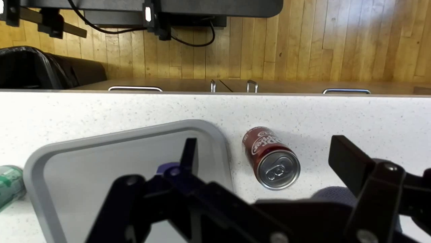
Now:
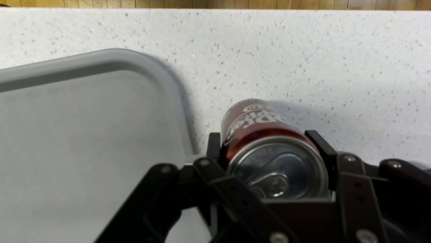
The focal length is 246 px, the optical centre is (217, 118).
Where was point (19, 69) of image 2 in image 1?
[130, 131]
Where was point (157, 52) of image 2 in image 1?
[211, 119]
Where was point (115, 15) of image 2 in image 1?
[188, 98]
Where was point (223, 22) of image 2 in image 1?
[251, 102]
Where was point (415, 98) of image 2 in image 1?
[363, 144]
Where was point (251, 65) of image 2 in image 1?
[267, 127]
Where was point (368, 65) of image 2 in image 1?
[335, 126]
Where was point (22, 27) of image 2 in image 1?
[130, 105]
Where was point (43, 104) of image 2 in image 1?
[136, 151]
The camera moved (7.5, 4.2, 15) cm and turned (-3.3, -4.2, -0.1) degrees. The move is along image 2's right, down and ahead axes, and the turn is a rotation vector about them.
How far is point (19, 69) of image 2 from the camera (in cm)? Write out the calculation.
In image 1: (130, 131)
Lens distortion: small
Corrected for the turn = (130, 131) rotated by (3.3, 4.2, 0.1) degrees = (150, 117)
Parallax in x = 150 - 19 = 131 px
Pixels from centre = 150 - 217 = -67 px
Depth = (focal length * move right - pixels from centre * move ahead) / parallax = (246 * 7.5 - (-67) * 15) / 131 = (1845 - (-1005)) / 131 = 2850 / 131 = 21.8 cm
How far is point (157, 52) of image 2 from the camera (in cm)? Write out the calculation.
In image 1: (211, 119)
Lens distortion: small
Corrected for the turn = (211, 119) rotated by (3.3, 4.2, 0.1) degrees = (229, 105)
Parallax in x = 229 - 157 = 72 px
Pixels from centre = 229 - 217 = 12 px
Depth = (focal length * move right - pixels from centre * move ahead) / parallax = (246 * 7.5 - 12 * 15) / 72 = (1845 - 180) / 72 = 1665 / 72 = 23.1 cm
